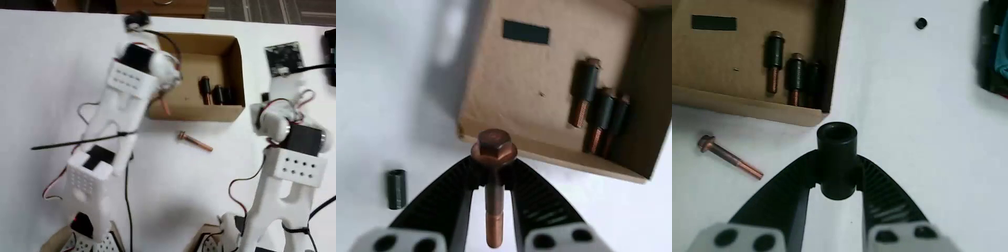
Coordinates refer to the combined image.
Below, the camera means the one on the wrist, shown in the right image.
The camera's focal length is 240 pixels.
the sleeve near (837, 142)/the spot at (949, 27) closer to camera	the sleeve near (837, 142)
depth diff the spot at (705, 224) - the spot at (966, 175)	-0.08 meters
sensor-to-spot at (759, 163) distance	0.27 meters
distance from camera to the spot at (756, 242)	0.07 meters
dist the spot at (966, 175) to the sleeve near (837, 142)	0.27 meters
